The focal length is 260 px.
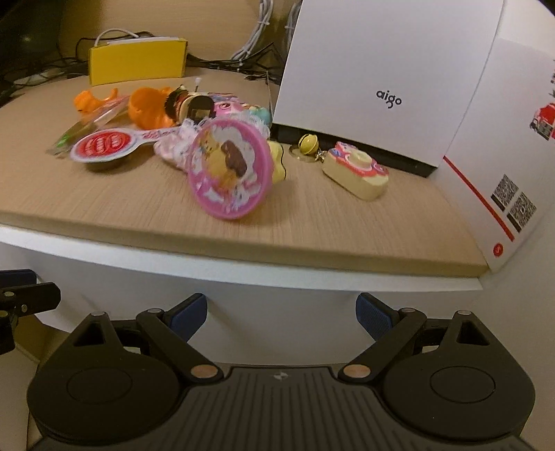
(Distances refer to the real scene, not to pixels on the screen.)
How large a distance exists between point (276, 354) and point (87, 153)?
0.20 m

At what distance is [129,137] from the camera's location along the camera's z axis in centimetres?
16.6

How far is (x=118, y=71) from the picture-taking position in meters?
0.33

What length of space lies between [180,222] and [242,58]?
508 mm

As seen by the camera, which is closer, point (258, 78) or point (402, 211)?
point (402, 211)

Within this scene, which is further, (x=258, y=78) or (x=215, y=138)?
(x=258, y=78)

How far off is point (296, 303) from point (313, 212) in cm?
6.1

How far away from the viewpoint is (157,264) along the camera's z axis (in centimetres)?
13.5

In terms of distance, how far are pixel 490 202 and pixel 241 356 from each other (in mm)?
255

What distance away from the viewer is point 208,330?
15.8cm

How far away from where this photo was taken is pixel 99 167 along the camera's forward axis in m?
0.15

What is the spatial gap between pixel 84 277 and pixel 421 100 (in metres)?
0.32

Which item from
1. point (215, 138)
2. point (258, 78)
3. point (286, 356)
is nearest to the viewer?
point (215, 138)

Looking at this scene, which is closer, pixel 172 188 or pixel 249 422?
pixel 249 422

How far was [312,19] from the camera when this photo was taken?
0.16 meters

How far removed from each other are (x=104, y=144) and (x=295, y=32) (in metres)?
0.18

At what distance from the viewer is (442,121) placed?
0.22 metres

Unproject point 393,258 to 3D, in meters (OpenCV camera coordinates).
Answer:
(0.073, 0.011, 0.162)

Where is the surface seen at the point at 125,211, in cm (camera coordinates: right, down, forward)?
(-9.4, -1.8, 13.4)

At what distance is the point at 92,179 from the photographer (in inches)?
5.76

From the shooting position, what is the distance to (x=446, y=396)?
0.143 ft

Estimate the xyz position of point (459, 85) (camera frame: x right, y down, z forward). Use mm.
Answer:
(185, -162, 189)

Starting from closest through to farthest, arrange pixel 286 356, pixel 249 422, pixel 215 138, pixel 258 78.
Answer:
pixel 249 422 < pixel 215 138 < pixel 286 356 < pixel 258 78
